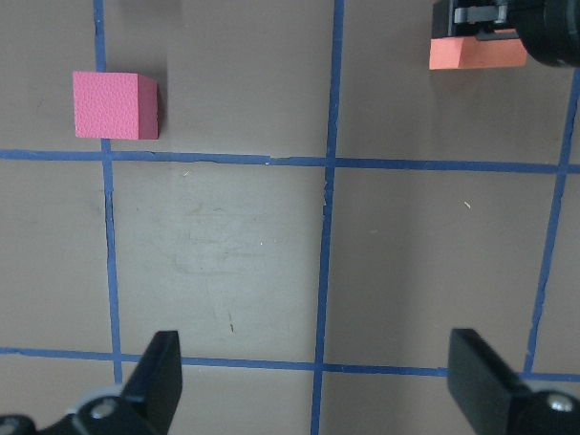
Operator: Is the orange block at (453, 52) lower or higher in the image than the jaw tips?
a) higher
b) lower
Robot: a) higher
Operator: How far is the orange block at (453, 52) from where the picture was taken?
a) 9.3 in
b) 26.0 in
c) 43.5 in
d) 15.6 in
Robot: d) 15.6 in
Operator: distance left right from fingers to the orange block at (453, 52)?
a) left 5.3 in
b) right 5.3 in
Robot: b) right 5.3 in
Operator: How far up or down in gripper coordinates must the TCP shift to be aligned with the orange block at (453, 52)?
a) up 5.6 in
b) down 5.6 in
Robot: a) up 5.6 in
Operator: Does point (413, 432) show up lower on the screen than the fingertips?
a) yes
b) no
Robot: a) yes
